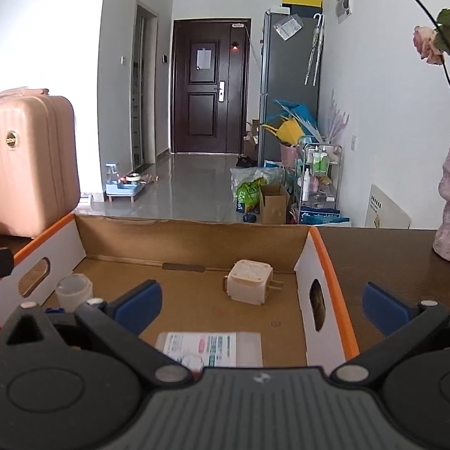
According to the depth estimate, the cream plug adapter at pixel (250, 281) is 32.5 cm from the camera.
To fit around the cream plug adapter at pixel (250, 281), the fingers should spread 4.9 cm.
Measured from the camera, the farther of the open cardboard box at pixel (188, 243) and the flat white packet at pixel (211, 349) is the open cardboard box.
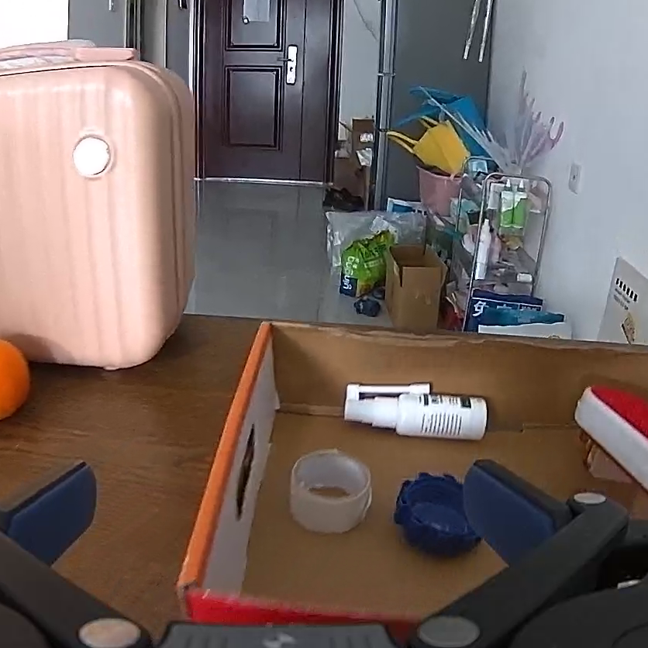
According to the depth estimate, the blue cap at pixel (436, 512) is 29.8 cm from the camera.
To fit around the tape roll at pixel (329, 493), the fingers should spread 4.5 cm.
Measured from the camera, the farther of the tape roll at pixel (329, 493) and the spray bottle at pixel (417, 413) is the spray bottle.
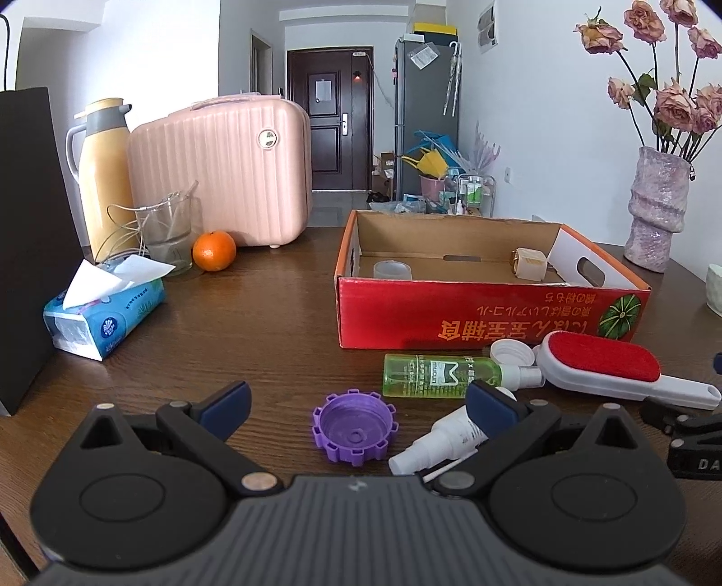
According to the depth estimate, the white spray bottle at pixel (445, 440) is 18.5 cm from the camera.
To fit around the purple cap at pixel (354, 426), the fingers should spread 5.3 cm.
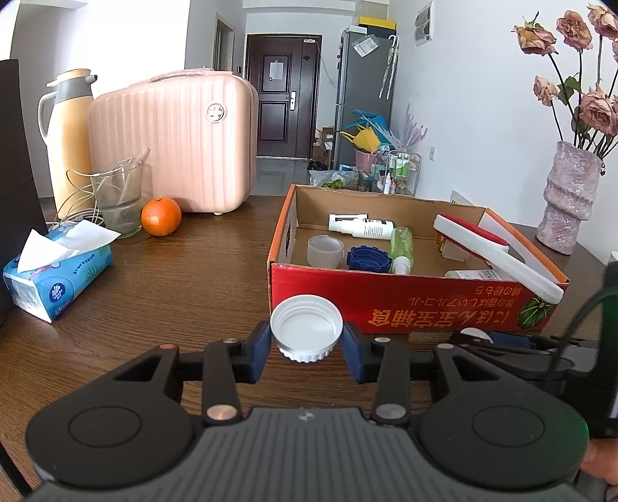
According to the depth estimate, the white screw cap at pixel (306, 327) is 15.0 cm from the camera.
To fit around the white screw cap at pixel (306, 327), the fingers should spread 3.7 cm.
